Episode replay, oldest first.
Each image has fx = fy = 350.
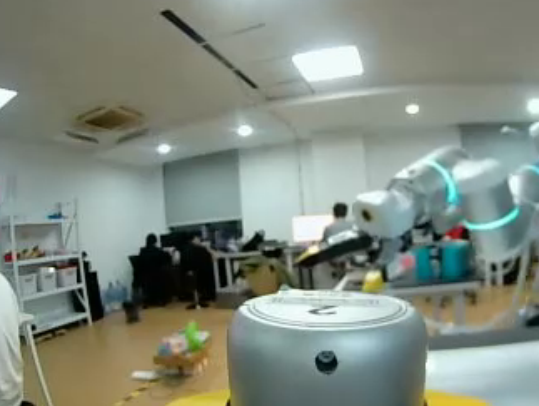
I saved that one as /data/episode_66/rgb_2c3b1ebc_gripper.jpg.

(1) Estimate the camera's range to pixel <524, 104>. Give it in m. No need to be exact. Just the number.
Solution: 3.7
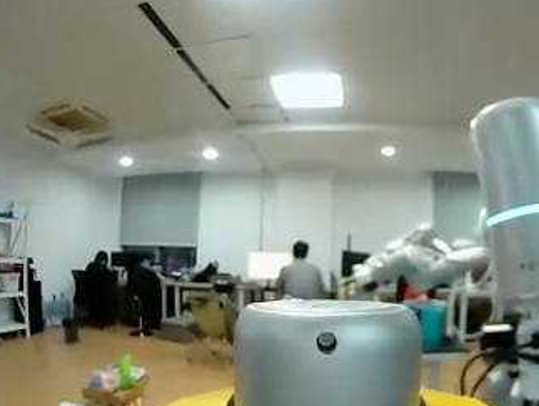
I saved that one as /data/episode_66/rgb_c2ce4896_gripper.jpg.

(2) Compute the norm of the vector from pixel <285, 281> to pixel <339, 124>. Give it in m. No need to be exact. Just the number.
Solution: 1.8
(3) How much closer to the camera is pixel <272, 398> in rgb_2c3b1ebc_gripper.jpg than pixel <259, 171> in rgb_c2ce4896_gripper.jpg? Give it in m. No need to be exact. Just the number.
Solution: 5.1
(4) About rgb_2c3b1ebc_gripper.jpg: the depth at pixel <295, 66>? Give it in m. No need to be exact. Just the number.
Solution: 3.3
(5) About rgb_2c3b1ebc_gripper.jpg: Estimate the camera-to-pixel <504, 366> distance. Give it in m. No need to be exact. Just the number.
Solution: 0.5
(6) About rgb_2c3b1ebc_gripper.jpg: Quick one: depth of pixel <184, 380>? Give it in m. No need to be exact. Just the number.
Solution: 2.4
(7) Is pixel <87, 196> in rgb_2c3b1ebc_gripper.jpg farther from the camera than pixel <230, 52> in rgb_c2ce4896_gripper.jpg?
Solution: yes
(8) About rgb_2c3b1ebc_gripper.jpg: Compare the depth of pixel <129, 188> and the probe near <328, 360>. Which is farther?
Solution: pixel <129, 188>
